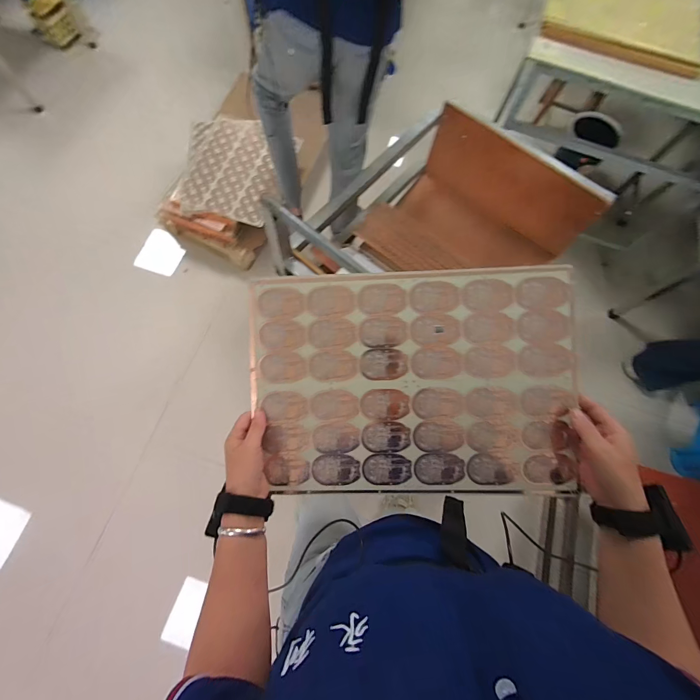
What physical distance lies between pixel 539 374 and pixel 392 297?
0.224 m

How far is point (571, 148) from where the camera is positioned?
1.529 metres

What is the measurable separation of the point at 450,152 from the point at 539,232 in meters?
0.396

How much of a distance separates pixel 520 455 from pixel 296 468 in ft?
1.007

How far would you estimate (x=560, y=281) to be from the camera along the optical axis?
1.424ft

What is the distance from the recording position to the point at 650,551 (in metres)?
0.362

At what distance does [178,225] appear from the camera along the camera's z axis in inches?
57.08

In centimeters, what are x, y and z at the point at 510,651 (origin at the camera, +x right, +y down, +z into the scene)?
(11.9, 22.4, 24.7)

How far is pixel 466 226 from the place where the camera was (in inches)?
47.70

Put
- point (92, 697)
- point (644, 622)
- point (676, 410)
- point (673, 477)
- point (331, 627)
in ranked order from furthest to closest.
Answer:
point (676, 410), point (92, 697), point (673, 477), point (644, 622), point (331, 627)

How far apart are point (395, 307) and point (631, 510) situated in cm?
36.0

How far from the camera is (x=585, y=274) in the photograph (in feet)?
5.439

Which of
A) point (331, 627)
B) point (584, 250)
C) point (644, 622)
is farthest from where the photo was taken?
point (584, 250)

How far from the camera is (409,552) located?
0.410 m

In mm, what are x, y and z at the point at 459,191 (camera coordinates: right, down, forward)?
(383, -556, 1162)

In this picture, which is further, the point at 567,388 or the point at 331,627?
the point at 567,388

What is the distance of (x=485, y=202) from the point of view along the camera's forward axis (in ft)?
3.725

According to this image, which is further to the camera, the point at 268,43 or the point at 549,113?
the point at 549,113

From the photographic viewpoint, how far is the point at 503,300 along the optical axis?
45.0 centimetres

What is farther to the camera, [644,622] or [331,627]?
[644,622]

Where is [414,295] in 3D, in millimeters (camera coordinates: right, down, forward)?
(90, -76, 461)

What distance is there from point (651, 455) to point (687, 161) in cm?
124.9

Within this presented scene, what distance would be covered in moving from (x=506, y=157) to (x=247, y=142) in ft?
3.479
